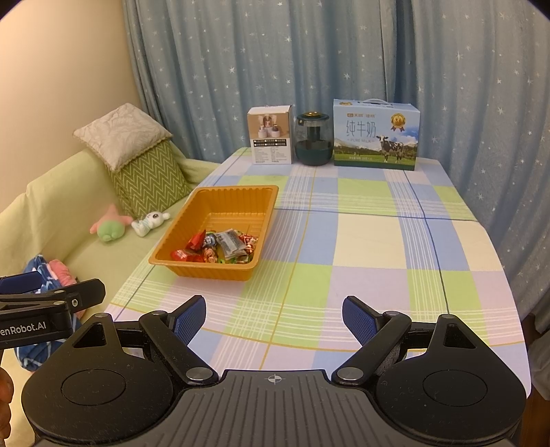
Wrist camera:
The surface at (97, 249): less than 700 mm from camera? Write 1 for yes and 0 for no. 0
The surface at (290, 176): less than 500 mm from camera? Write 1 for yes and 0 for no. 0
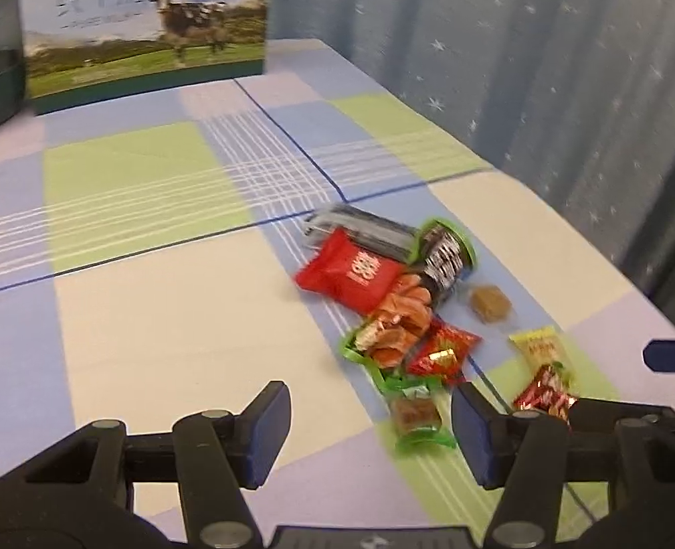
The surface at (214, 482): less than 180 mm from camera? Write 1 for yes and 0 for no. 1
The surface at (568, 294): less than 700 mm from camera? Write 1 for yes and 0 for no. 1
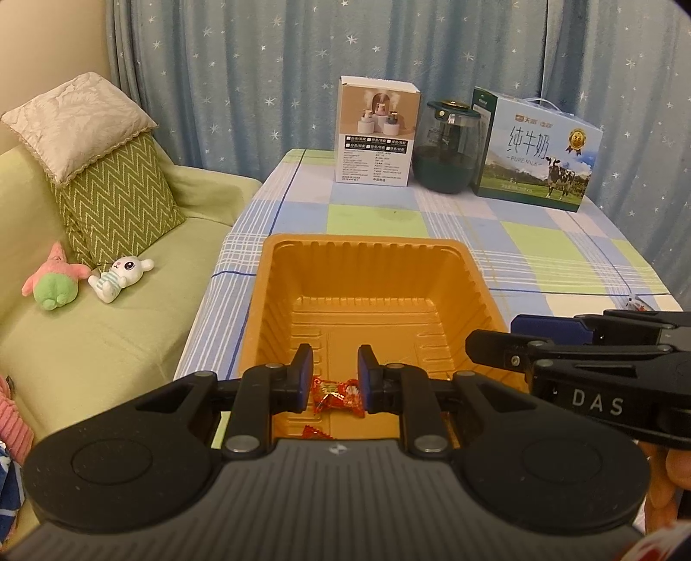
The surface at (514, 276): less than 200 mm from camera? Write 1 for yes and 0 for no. 0
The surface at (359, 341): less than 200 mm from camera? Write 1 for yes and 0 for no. 0
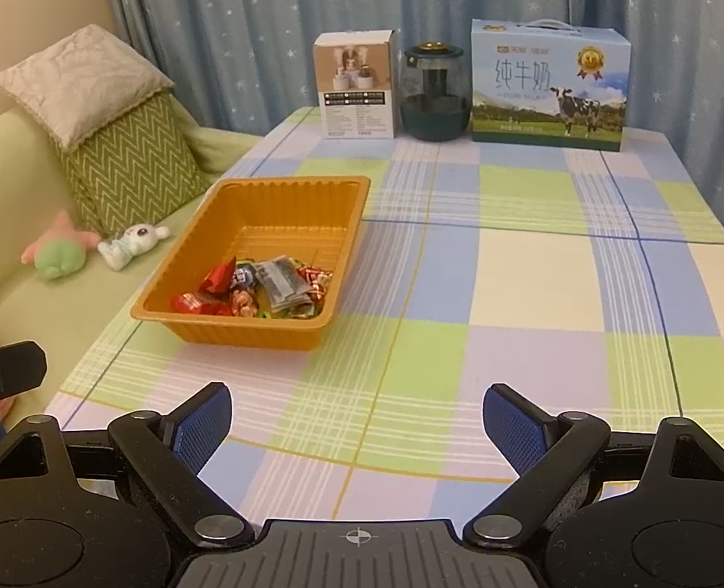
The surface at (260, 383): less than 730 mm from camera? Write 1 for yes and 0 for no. 1
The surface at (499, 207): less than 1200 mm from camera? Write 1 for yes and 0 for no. 1
